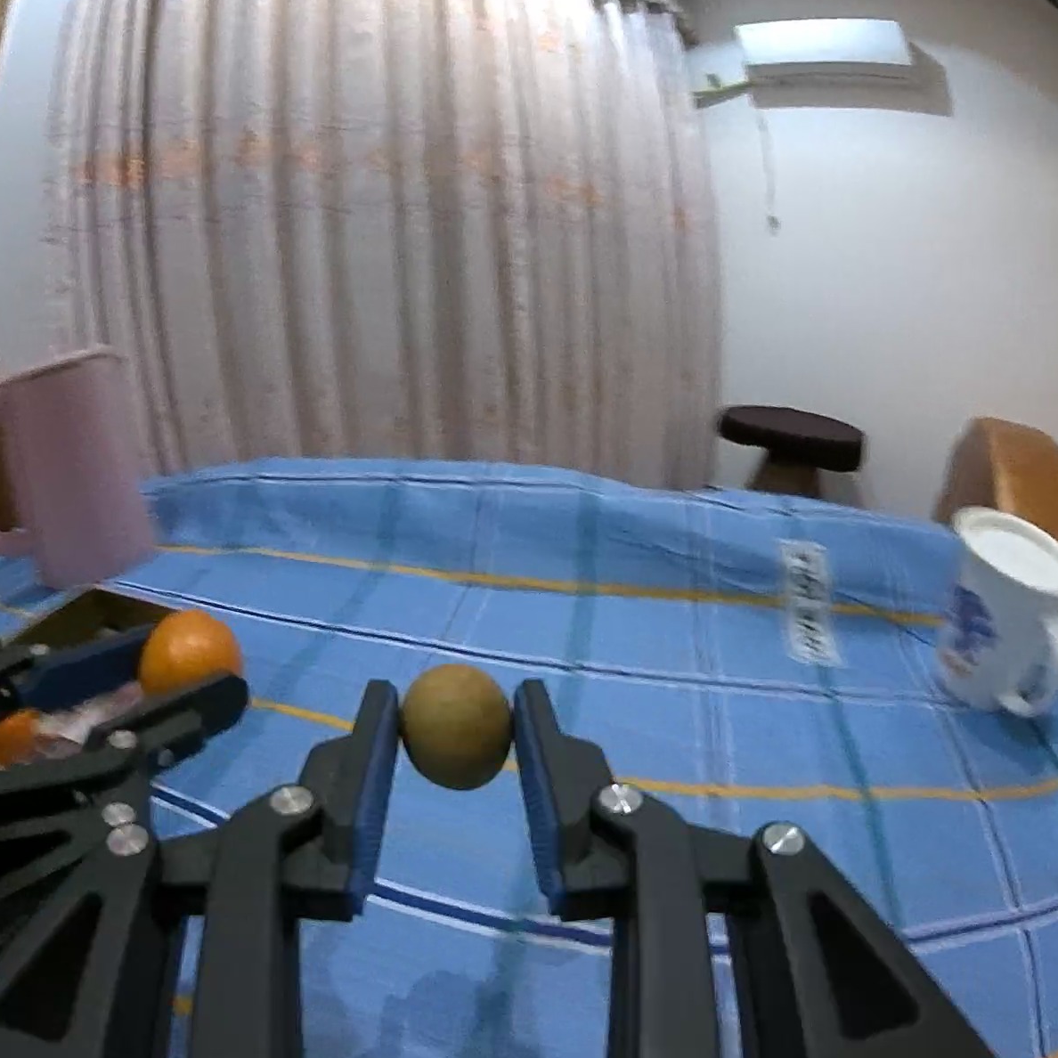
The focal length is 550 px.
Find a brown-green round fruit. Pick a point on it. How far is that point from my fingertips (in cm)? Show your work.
Where the fingertips would meet: pixel (454, 711), depth ≈ 12.9 cm
Brown-green round fruit: pixel (456, 724), depth ≈ 11.0 cm
Forward = object depth - fingertip depth = 11.0 - 12.9 = -1.9 cm
Right of the fingertips ≈ 0.0 cm
Down from the fingertips ≈ -0.2 cm
Total distance = √(forward² + right² + down²) = √((-1.9)² + 0.0² + (-0.2)²) = 1.9 cm
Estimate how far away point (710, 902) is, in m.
0.063
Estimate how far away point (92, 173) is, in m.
0.678
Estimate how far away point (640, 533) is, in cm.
35.3
